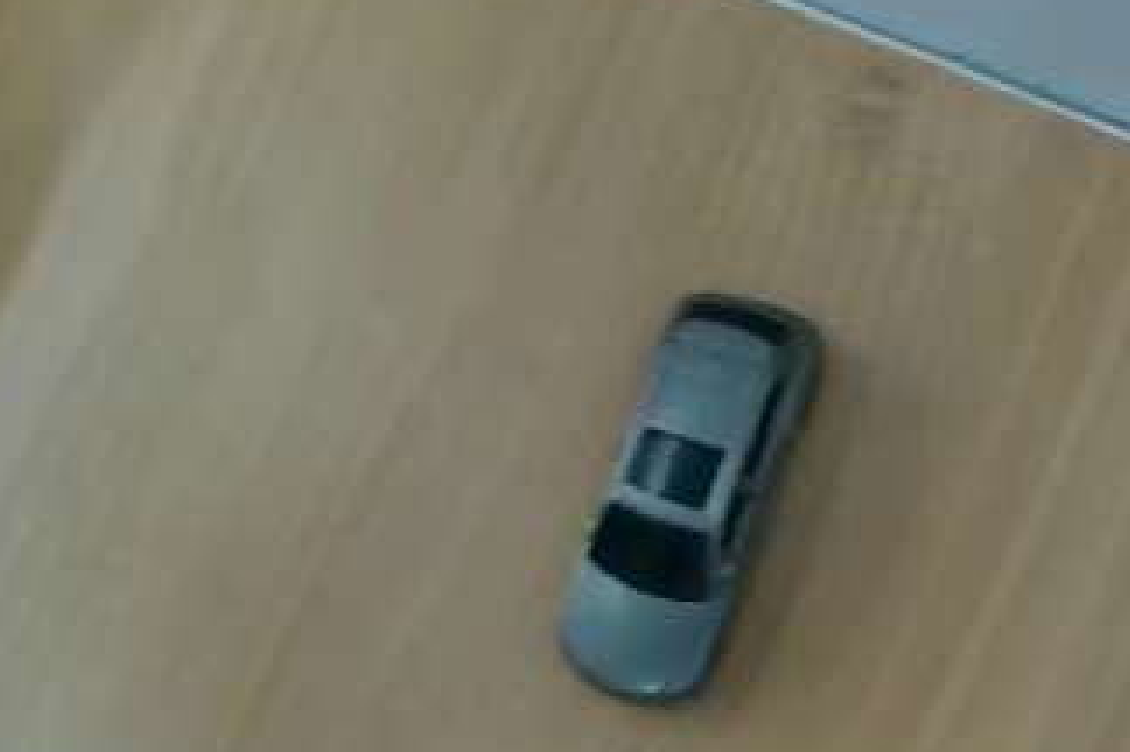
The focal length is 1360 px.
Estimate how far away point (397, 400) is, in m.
0.240
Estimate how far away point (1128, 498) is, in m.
0.213
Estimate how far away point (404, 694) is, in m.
0.231
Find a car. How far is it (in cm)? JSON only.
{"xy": [732, 369], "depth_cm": 20.8}
